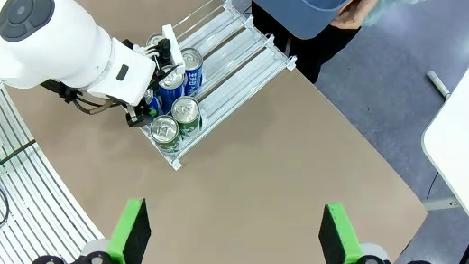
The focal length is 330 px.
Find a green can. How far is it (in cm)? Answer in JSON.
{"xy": [185, 108], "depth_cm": 58.7}
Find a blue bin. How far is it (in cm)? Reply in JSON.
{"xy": [307, 8], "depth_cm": 49.5}
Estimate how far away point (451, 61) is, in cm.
190.0
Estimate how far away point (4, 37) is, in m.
0.264
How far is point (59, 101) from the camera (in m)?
0.720
